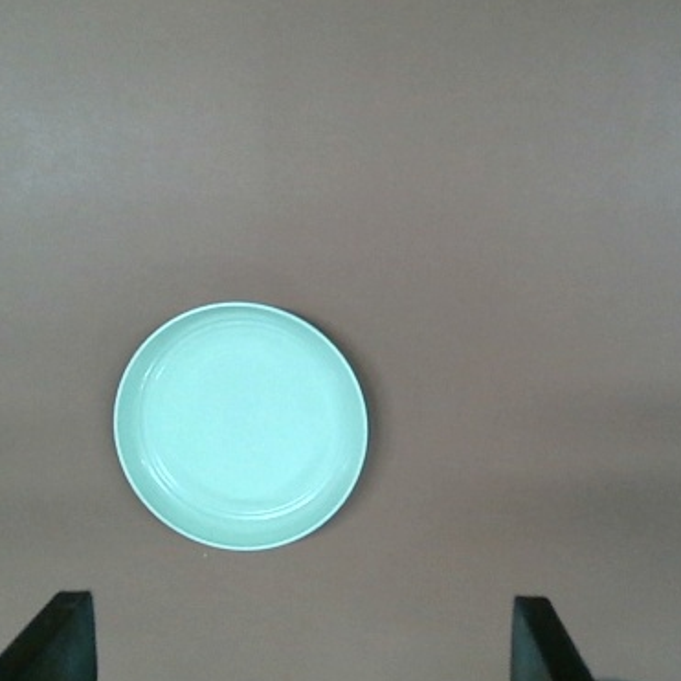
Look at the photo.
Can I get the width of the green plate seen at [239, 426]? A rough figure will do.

That'd be about 200mm.

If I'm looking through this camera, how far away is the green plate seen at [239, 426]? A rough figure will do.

575mm.

